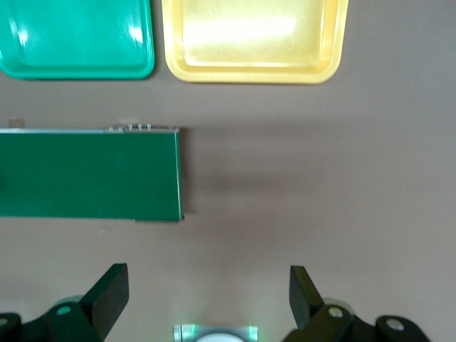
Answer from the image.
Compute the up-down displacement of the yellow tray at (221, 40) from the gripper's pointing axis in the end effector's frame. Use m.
0.234 m up
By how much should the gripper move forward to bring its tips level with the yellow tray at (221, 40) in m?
~0.297 m
